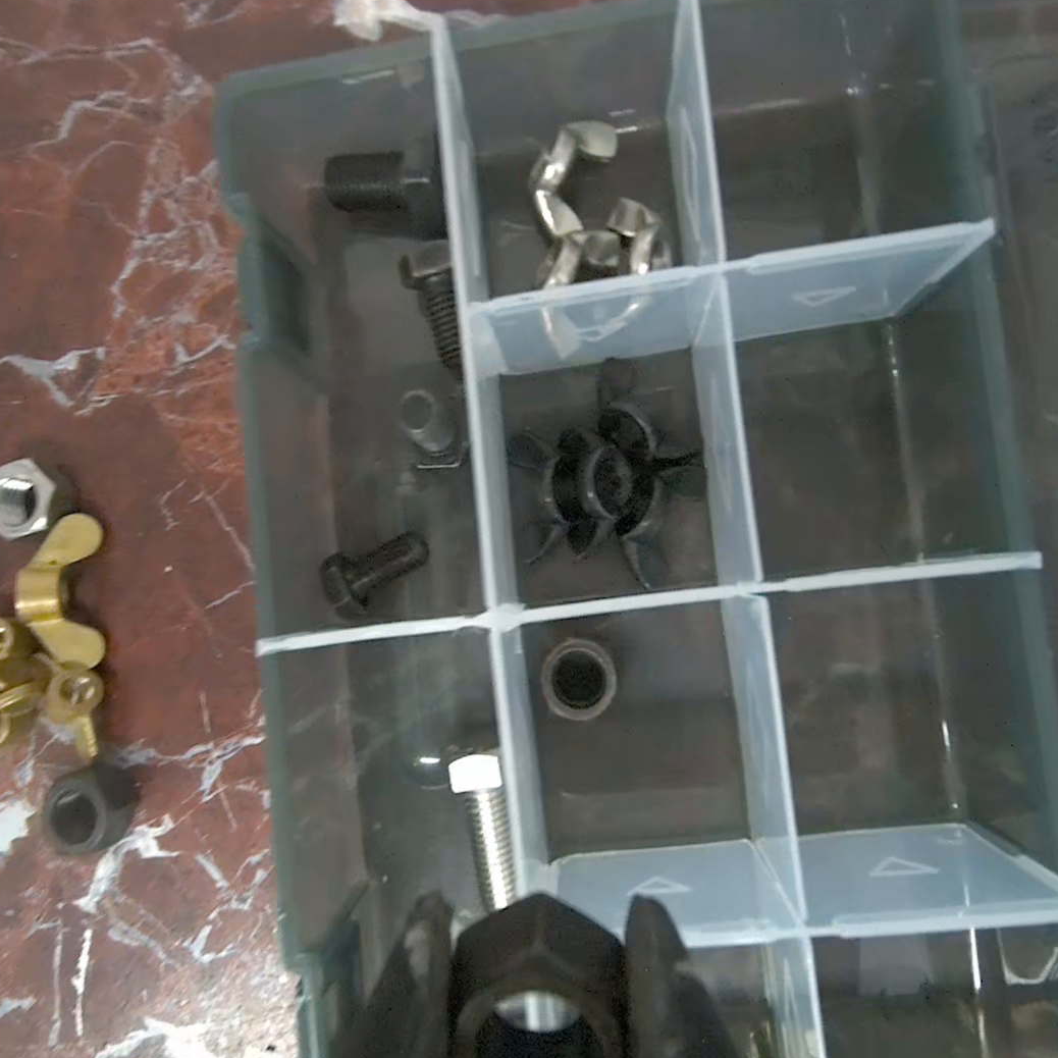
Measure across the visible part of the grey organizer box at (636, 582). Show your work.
Real span ≈ 19.4 cm
Opposite edges: (260, 625), (1030, 539)
Span in the image = √((1030 - 260)² + (625 - 539)²) = 775 px
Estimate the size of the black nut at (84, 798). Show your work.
Real span ≈ 2.5 cm
Opposite edges: (71, 771), (109, 846)
Span in the image = √((109 - 71)² + (846 - 771)²) = 84 px
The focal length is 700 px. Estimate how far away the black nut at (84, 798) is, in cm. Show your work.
Depth = focal length × real span / span in the image = 700 × 2.5 / 84 = 20.8 cm
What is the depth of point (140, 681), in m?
0.236
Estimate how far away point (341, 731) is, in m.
0.225
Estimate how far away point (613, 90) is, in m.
0.206
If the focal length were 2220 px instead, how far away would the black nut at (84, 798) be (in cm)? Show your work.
Depth = focal length × real span / span in the image = 2220 × 2.5 / 84 = 66.1 cm
